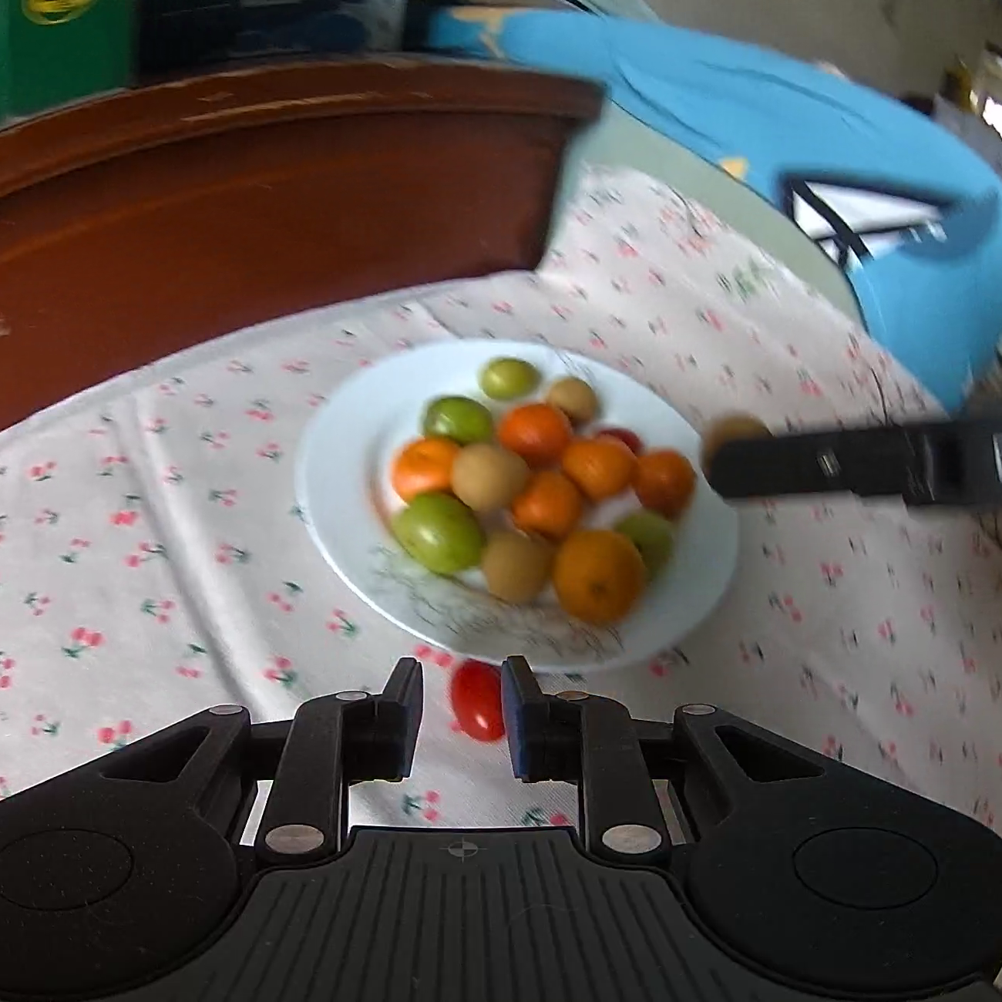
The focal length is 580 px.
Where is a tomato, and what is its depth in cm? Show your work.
Location: (474, 683)
Edges: (472, 659), (479, 741)
Span in the image = sqrt((479 - 472)^2 + (741 - 659)^2) = 82 px
Real span: about 2.9 cm
Distance = focal length * real span / span in the image = 580 * 2.9 / 82 = 20.5 cm
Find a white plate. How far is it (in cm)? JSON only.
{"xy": [350, 443], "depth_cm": 26.0}
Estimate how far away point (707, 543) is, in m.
0.247
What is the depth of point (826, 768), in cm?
6.7
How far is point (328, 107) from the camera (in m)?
0.223
